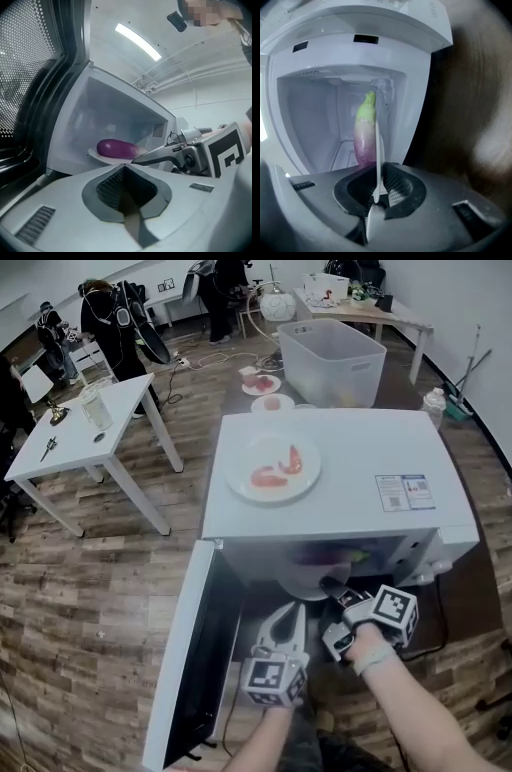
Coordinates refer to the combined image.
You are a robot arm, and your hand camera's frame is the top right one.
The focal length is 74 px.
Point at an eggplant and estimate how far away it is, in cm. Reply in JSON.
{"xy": [365, 130], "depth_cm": 11.4}
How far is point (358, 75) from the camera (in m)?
0.11
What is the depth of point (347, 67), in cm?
6.5
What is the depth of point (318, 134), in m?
0.17
